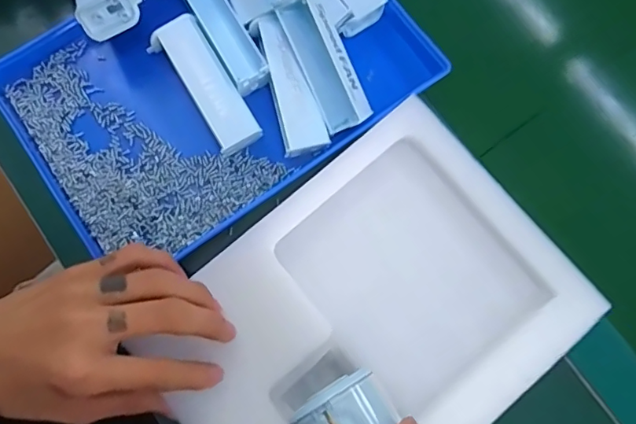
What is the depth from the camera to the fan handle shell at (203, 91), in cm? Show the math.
Opposite edges: (167, 24), (242, 148)
Physical size parallel to the image plane ~ 10.5 cm
Size in the image = sqrt((242 - 167)**2 + (148 - 24)**2) = 145 px
Focal length ~ 530 px
Depth = focal length * physical size / size in the image = 530 * 10.5 / 145 = 38.4 cm
